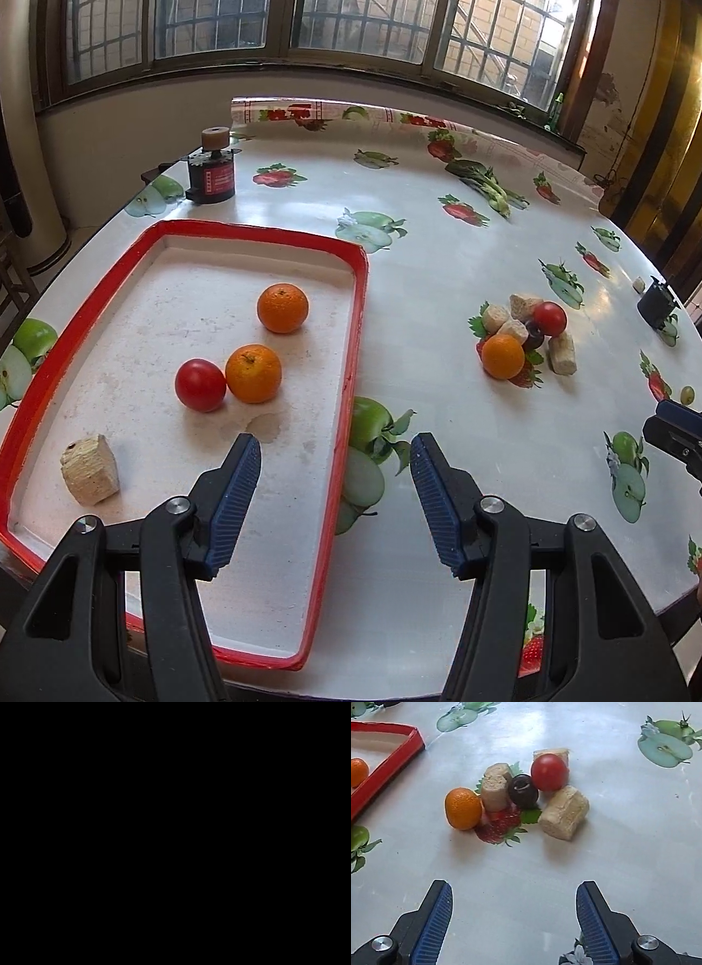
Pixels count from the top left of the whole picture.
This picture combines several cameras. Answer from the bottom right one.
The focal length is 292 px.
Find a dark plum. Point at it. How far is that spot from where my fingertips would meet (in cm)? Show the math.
Where the fingertips would meet: pixel (514, 892), depth ≈ 12.9 cm
Dark plum: pixel (522, 792), depth ≈ 23.5 cm
Forward = object depth - fingertip depth = 23.5 - 12.9 = 10.6 cm
Right of the fingertips ≈ 0.7 cm
Down from the fingertips ≈ -5.3 cm
Total distance = sqrt(forward^2 + right^2 + down^2) = sqrt(10.6^2 + 0.7^2 + (-5.3)^2) = 11.9 cm
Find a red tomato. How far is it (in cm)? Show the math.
Pixel: (550, 771)
Opposite edges: (549, 753), (549, 793)
Apparent span = 793 - 753 = 40 px
Actual span ≈ 3.1 cm
Distance from the camera = focal length * actual span / apparent span = 292 * 3.1 / 40 = 22.6 cm
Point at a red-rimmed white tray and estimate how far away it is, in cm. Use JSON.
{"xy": [392, 770], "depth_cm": 30.4}
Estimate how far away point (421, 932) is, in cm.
8.3
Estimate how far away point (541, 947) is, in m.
0.170
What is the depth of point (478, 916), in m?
0.193
